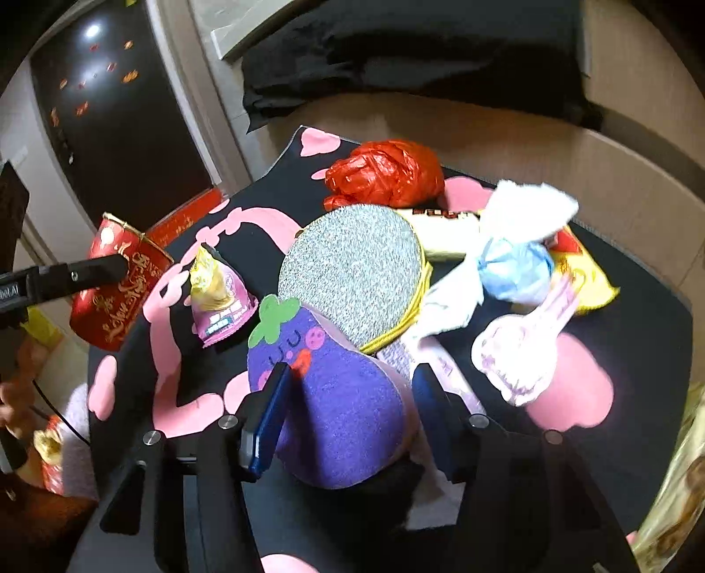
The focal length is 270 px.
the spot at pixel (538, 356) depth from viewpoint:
12.4 centimeters
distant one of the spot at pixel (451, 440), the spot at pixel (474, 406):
The spot at pixel (474, 406)
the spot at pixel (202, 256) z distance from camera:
22.4 centimeters
